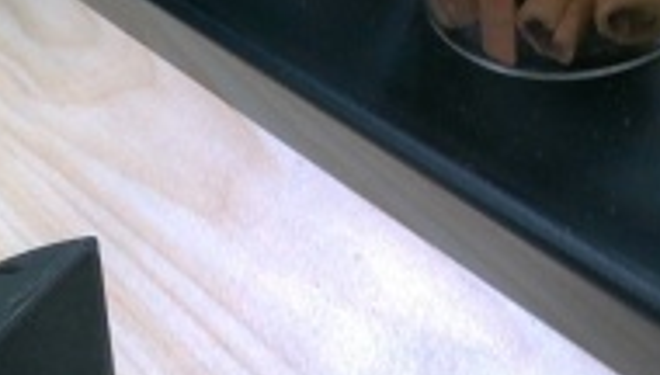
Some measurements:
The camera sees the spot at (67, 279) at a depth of 8.5cm.
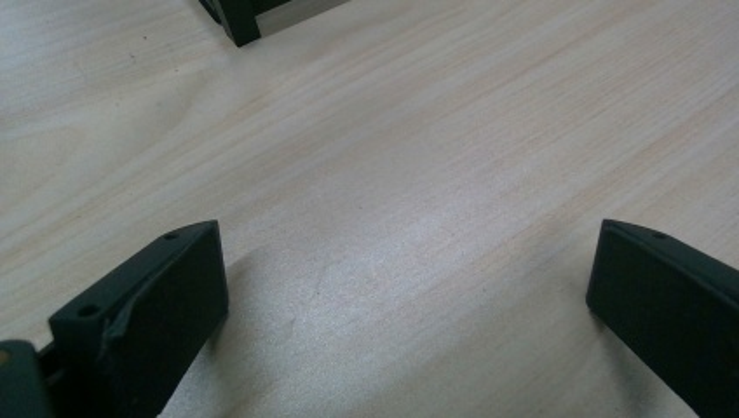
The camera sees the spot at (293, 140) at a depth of 12.4cm.
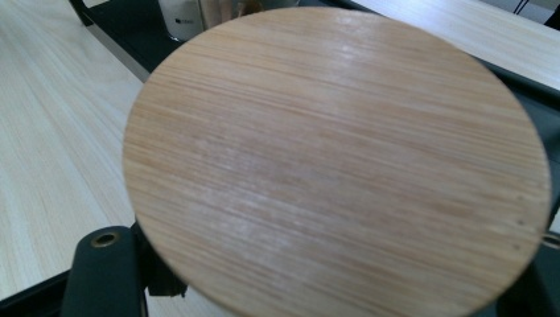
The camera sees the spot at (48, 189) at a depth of 17.8cm.
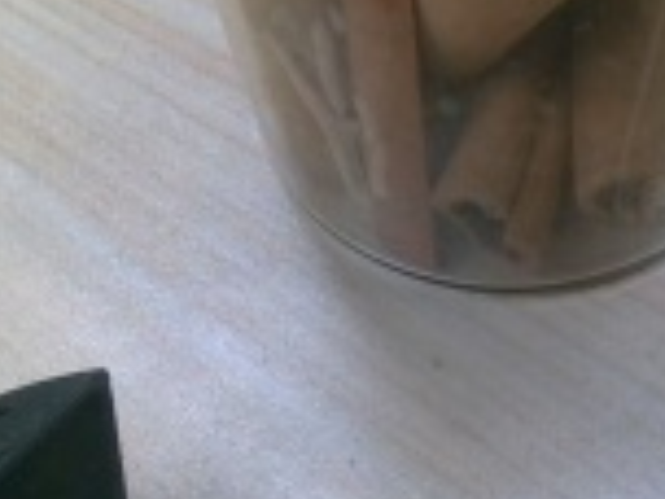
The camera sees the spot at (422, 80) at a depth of 8.7cm.
